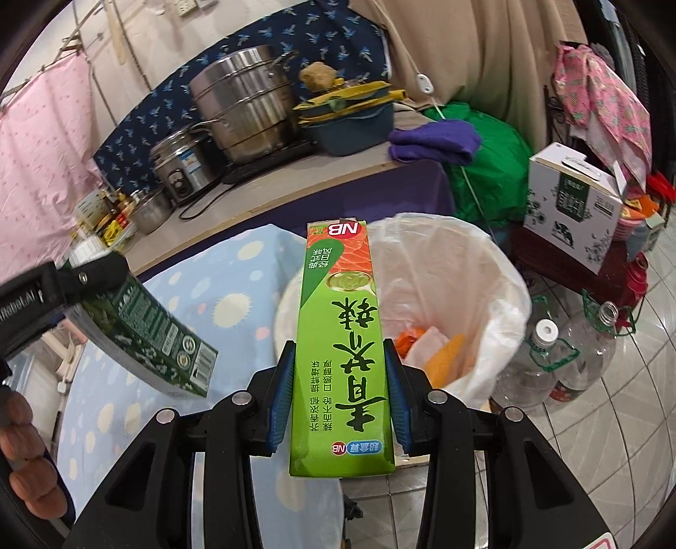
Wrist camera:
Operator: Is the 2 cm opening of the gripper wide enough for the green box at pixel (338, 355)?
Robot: No
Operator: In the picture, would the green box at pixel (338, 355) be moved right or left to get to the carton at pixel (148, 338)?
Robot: left
